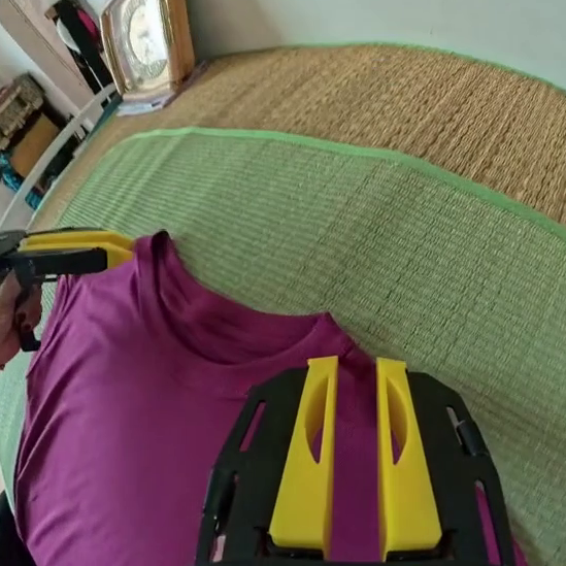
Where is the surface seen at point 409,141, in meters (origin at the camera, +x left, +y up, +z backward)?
(-0.122, 0.158, -0.281)

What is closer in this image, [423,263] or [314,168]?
[423,263]

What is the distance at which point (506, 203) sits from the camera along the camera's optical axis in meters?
0.209

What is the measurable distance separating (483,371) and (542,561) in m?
0.153

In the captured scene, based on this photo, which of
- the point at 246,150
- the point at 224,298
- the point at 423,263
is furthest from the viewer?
the point at 246,150

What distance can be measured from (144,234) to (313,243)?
25.0cm

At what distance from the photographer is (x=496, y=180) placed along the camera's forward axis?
0.737 ft

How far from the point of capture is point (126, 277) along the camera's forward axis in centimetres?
34.4

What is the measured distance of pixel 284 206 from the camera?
0.978 feet

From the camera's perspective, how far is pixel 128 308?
322mm

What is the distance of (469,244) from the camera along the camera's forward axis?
0.206 meters

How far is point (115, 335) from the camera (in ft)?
1.033

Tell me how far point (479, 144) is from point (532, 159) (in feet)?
0.188

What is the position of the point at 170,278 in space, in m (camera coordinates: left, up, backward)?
(0.119, 0.009, -0.310)

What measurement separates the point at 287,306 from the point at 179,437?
0.148 m

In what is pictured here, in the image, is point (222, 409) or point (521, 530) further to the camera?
point (222, 409)

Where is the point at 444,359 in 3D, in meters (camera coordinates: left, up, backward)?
(-0.112, -0.049, -0.175)

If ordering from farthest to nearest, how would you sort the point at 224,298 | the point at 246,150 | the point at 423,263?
the point at 246,150 > the point at 224,298 > the point at 423,263

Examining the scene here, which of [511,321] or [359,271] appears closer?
[511,321]

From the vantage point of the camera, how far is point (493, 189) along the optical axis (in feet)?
0.728

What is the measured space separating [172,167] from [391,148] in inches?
12.45

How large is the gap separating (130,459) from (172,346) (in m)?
0.122

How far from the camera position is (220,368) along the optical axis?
0.766ft
